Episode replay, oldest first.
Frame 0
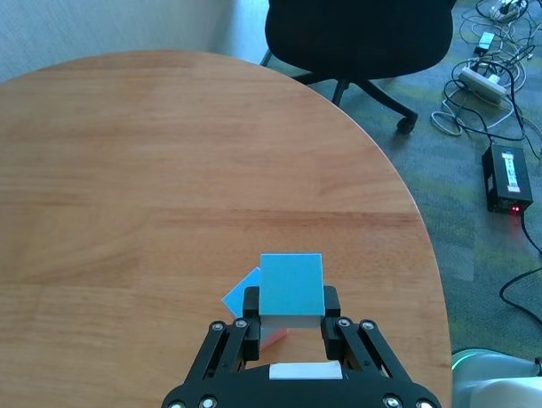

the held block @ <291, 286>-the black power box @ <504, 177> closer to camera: The held block.
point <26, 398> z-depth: 238 mm.
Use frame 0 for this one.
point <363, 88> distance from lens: 1336 mm.
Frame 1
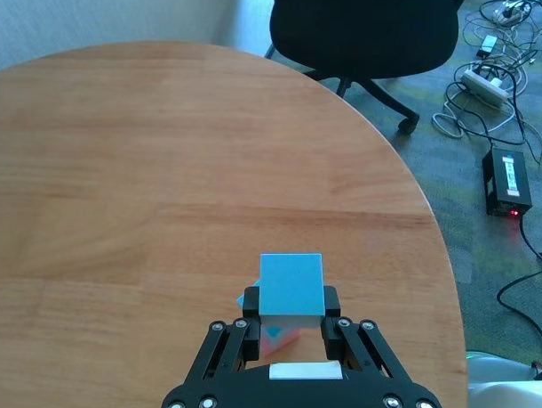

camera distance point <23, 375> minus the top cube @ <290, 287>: 72 mm.
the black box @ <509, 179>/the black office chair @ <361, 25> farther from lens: The black box.
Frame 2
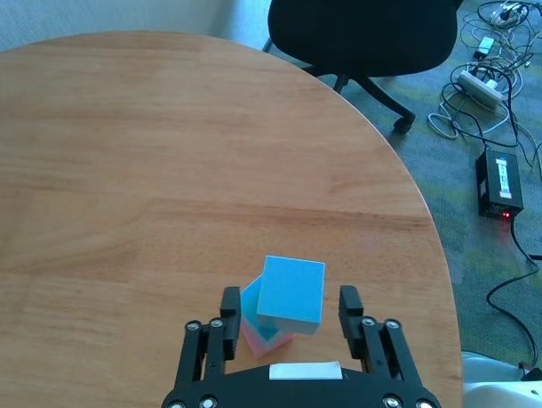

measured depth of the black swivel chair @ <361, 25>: 961 mm.
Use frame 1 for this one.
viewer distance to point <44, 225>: 298 mm.
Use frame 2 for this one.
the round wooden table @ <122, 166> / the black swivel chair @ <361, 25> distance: 882 mm.
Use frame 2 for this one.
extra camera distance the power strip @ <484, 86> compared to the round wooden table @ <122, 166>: 1066 mm.
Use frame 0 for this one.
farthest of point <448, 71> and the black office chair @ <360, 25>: Point <448, 71>.
